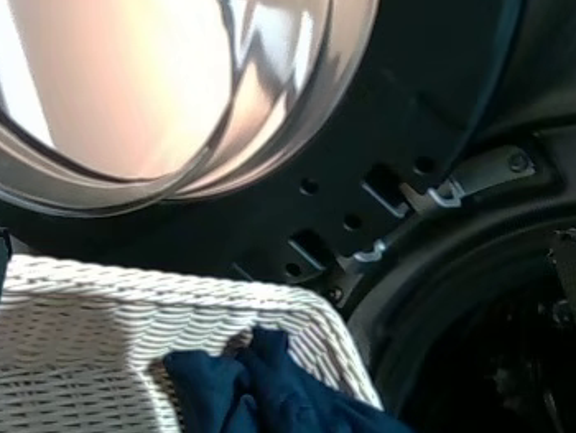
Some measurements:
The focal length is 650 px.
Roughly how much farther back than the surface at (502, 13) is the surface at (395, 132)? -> 4.3 cm
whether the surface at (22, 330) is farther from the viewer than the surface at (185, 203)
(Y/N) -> N
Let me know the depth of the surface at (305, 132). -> 33.7 cm
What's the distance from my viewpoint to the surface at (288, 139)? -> 34.2 cm
